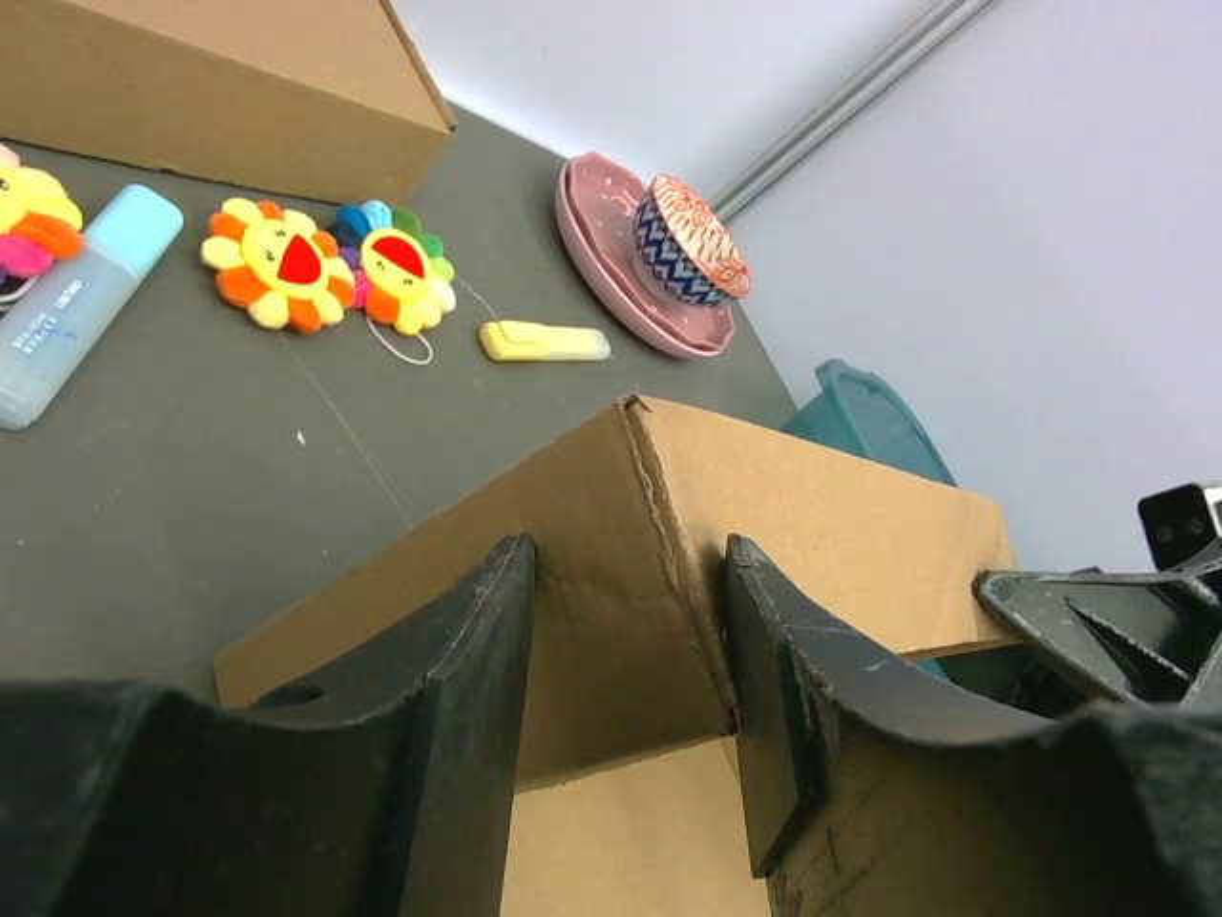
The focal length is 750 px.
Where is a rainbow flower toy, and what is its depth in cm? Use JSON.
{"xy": [401, 268], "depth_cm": 38.4}
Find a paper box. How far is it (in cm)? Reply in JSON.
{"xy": [287, 96], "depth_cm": 32.7}
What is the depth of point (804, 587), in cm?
17.2
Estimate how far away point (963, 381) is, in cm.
76.9
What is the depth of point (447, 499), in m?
0.352
